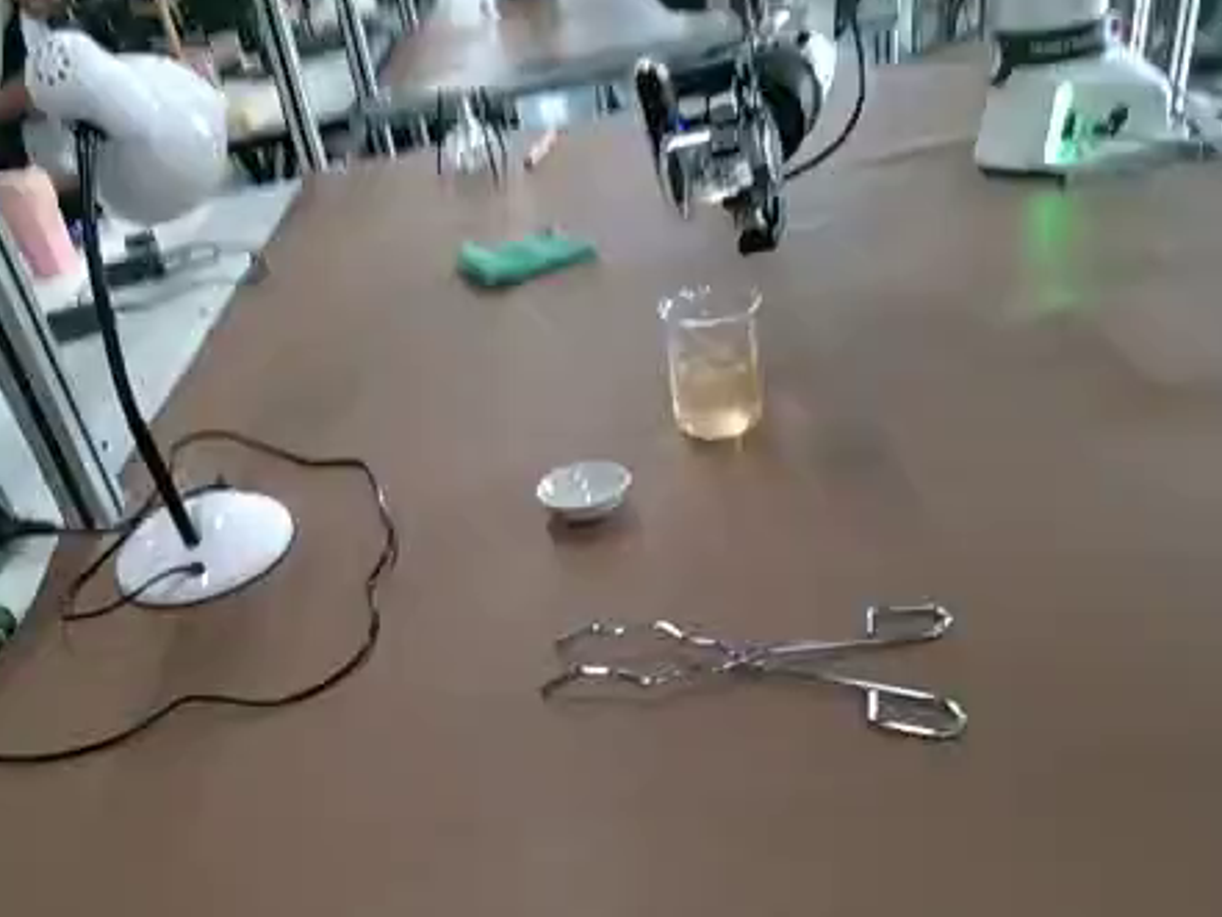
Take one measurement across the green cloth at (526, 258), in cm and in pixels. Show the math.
Real span ≈ 16.2 cm
Edge pixels: (458, 268), (595, 249)
Span in the image = √((595 - 458)² + (268 - 249)²) = 138 px
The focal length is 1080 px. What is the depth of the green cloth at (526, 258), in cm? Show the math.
Depth = focal length × real span / span in the image = 1080 × 16.2 / 138 = 126.8 cm
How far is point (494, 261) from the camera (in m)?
1.246
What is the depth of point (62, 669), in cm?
73.8
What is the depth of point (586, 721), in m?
0.600
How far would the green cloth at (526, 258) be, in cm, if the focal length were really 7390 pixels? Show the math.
Depth = focal length × real span / span in the image = 7390 × 16.2 / 138 = 867.5 cm
